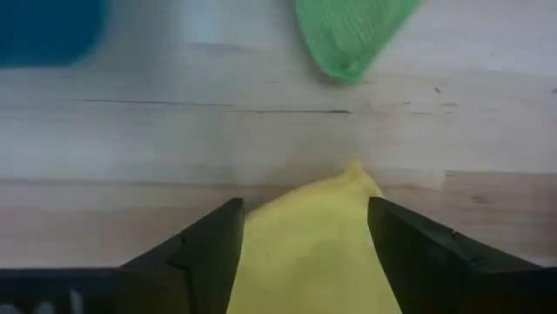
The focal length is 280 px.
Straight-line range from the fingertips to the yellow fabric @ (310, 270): 29 millimeters.
